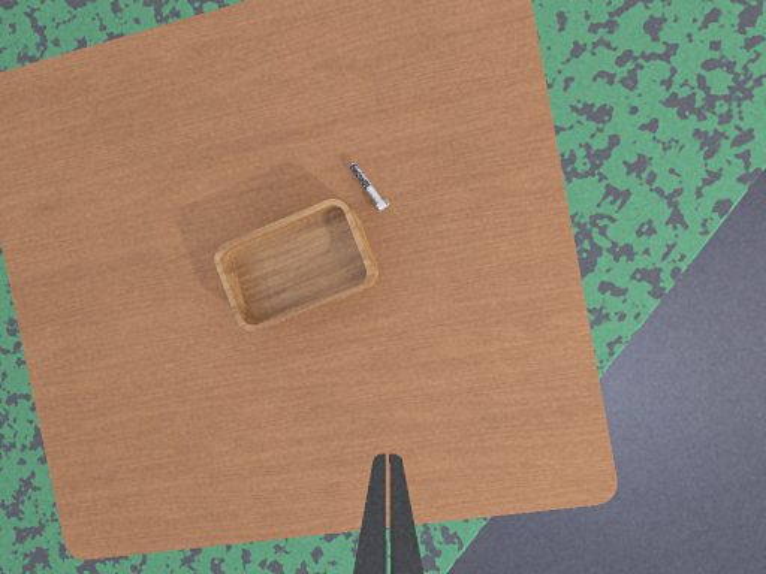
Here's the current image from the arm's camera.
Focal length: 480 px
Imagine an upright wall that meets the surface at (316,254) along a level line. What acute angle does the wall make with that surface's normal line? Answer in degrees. 0
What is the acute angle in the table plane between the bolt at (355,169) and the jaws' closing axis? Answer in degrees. 54
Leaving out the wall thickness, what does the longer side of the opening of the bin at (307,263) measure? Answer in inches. 3.1
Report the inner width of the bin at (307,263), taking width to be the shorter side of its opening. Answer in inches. 1.9
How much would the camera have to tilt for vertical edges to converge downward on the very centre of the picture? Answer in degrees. 9
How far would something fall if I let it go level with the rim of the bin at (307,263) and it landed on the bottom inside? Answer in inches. 0.7
